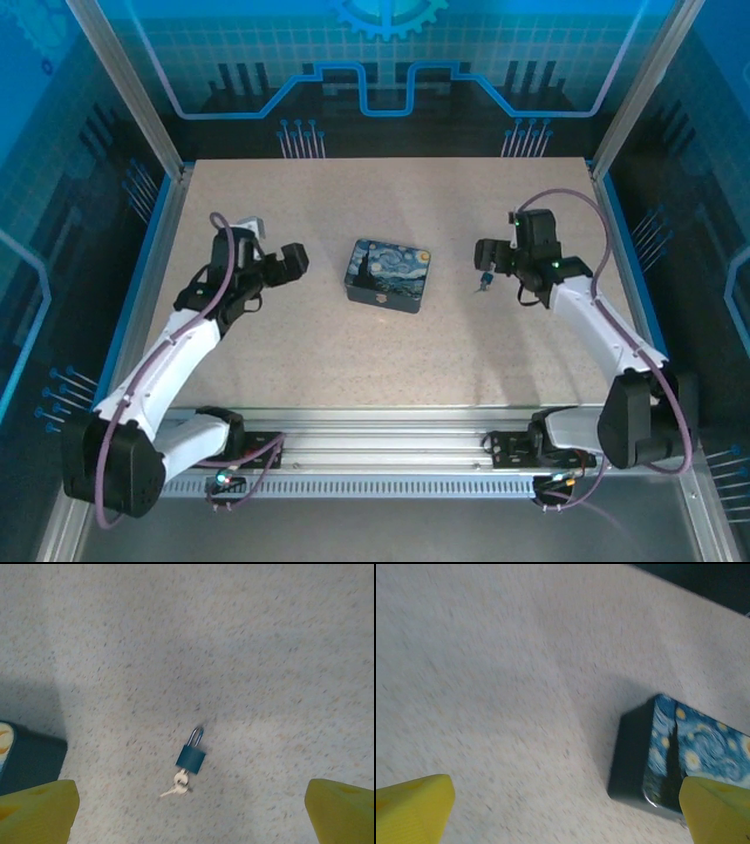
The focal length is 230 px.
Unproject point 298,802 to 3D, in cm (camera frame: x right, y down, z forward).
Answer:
(10.8, 9.4, 22.1)

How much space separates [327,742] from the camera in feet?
0.771

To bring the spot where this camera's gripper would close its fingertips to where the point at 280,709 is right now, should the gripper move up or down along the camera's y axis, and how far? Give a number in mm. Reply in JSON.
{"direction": "up", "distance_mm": 31}

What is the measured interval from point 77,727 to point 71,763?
1.60 inches

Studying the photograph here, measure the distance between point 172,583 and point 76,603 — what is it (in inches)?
5.46

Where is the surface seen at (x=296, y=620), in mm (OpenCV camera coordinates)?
(134, -107, 281)

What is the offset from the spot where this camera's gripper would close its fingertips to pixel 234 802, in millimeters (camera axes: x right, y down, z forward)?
(45, 61, 133)

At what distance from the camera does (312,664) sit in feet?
0.858

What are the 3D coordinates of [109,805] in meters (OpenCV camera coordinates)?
(-0.082, 0.103, 0.237)

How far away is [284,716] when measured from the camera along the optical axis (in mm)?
247

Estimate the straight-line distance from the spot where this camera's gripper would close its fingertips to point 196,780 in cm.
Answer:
14.9

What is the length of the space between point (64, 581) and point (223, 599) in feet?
0.779

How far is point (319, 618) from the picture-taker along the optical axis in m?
0.279

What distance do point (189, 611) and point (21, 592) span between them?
0.839ft

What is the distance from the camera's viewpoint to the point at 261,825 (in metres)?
0.218

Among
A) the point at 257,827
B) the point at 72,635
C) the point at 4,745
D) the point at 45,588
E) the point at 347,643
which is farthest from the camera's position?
the point at 45,588

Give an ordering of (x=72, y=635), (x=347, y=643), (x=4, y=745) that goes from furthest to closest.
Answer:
(x=72, y=635), (x=347, y=643), (x=4, y=745)

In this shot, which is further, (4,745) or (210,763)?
(210,763)

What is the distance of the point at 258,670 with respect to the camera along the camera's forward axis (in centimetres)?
26.5

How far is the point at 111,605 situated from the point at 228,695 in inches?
8.09

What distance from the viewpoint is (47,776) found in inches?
9.15

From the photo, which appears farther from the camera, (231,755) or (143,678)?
(143,678)

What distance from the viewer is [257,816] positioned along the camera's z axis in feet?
0.724

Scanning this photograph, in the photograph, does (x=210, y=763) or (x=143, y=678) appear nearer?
(x=210, y=763)

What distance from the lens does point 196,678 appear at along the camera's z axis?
270 mm

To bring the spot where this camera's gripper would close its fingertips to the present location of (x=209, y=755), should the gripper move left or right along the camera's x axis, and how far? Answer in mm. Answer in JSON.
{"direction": "right", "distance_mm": 22}

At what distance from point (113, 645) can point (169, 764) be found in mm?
168
